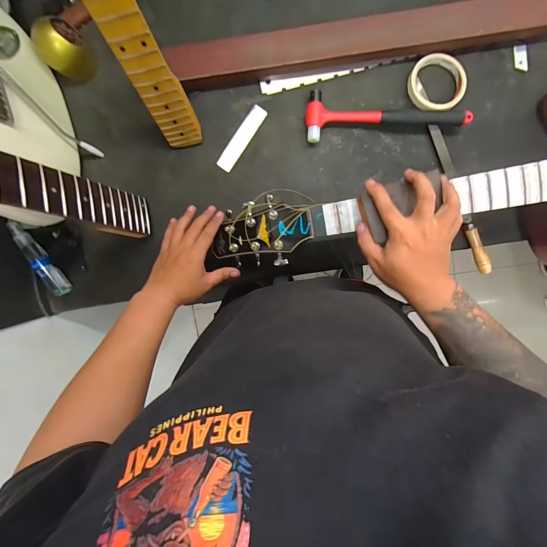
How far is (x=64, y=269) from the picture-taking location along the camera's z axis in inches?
19.43

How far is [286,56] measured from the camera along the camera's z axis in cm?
46.9

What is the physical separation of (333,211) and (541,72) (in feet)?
1.443

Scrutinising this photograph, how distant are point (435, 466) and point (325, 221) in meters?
0.314

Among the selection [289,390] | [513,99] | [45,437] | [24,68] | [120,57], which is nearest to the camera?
[289,390]

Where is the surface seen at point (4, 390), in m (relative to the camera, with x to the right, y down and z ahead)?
(-0.393, 0.171, 0.411)

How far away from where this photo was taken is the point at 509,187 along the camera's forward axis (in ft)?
1.239

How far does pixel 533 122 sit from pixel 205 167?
55.3 centimetres

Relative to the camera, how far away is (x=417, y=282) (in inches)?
13.42

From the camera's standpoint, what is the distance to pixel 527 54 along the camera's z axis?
459mm

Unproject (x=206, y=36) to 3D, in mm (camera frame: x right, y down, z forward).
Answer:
(-108, -381, 452)

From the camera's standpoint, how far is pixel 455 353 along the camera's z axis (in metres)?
0.326

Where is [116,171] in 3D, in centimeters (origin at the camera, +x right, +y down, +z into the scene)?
(-26.8, -17.5, 48.2)

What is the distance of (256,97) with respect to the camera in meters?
0.479

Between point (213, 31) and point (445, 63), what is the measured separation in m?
0.379

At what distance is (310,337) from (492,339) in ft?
0.746

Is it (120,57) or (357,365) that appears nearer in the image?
(357,365)

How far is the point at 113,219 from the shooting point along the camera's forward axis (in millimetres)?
414

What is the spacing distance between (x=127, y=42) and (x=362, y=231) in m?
0.364

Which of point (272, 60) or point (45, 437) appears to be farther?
point (272, 60)

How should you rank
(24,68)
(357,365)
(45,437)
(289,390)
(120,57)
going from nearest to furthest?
(289,390) < (357,365) < (45,437) < (120,57) < (24,68)

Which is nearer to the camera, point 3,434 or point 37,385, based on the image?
point 3,434

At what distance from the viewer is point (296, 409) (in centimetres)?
15.7
